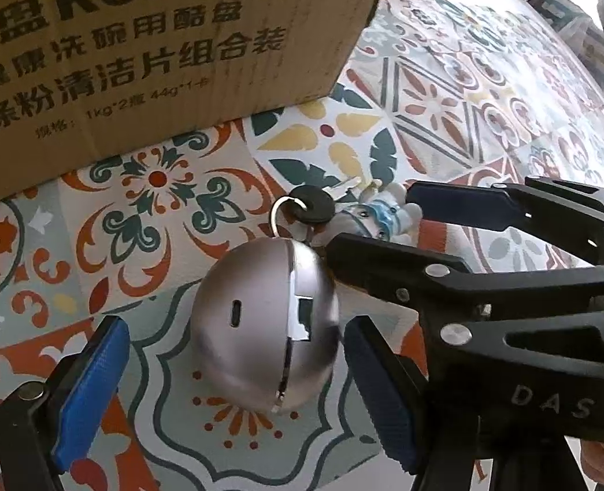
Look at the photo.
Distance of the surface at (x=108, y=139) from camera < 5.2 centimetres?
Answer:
No.
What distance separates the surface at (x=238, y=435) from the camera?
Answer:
12.0 centimetres.
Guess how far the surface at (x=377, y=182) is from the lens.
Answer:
16.0 centimetres.
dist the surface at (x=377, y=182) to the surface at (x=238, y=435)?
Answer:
12.2 centimetres.
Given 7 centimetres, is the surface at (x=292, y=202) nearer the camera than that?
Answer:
No.
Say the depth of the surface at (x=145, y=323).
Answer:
12.5 centimetres.
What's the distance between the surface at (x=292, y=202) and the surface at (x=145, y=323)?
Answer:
8.0 centimetres.
